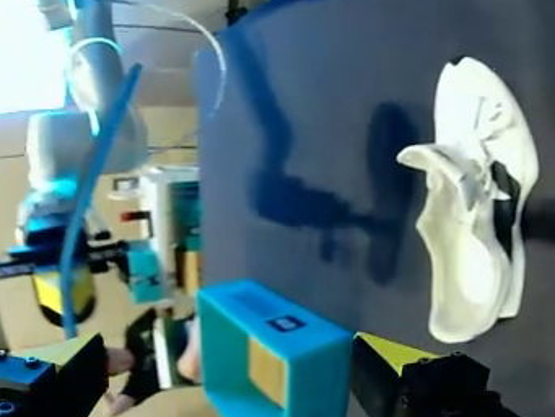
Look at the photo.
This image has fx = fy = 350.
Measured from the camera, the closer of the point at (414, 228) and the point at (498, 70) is the point at (498, 70).
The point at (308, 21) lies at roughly 0.56 m from the camera.
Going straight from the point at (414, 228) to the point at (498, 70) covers 0.23 m.
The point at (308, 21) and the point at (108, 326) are 2.58 m apart.
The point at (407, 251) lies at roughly 0.45 m from the camera.
